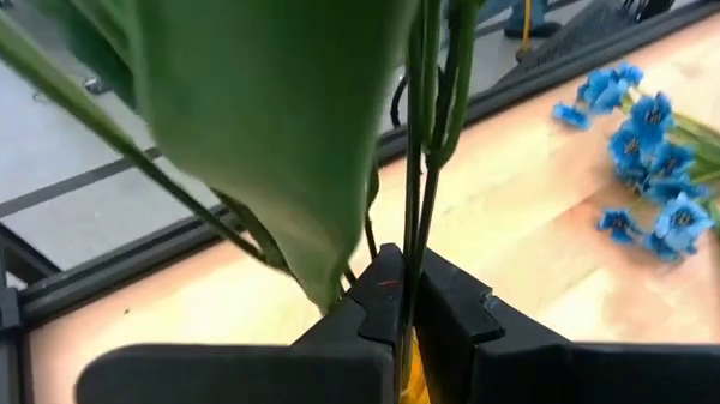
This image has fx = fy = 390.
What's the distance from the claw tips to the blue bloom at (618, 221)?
~0.257 metres
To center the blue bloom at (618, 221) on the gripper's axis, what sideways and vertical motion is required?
right by 0.180 metres; down by 0.059 metres
